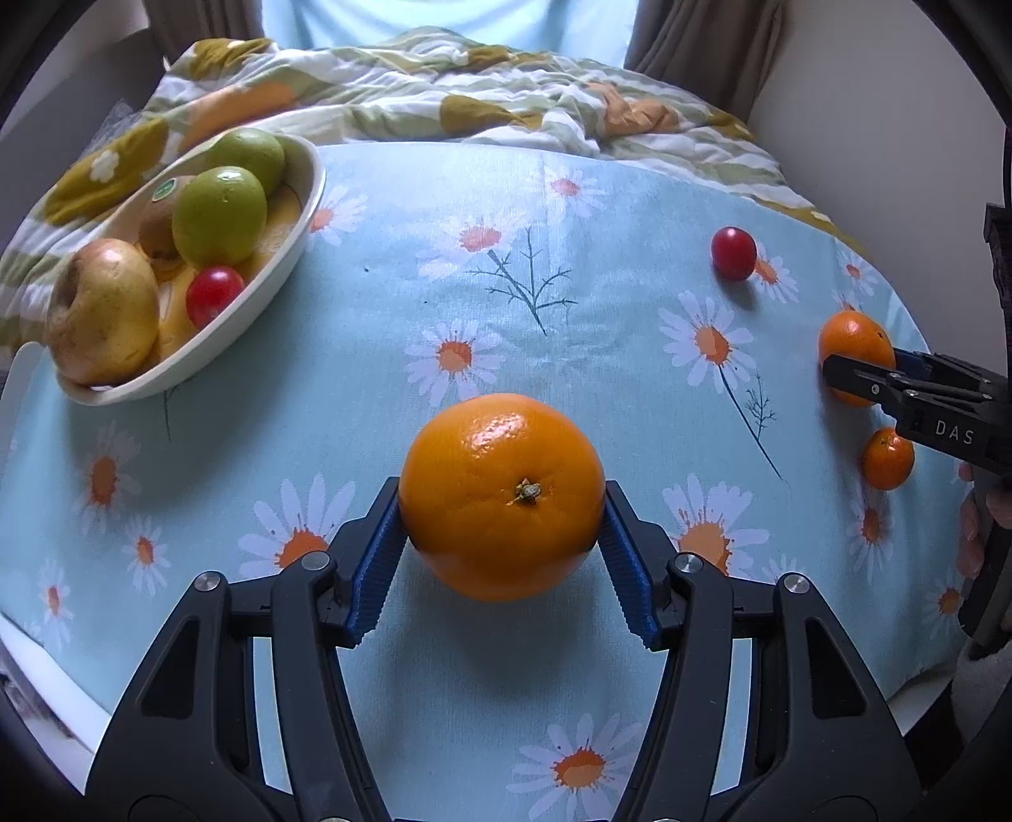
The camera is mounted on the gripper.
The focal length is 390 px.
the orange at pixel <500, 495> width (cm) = 5.3
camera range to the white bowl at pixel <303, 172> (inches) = 6.9
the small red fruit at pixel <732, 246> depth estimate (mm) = 188
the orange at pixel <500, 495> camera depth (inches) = 3.3
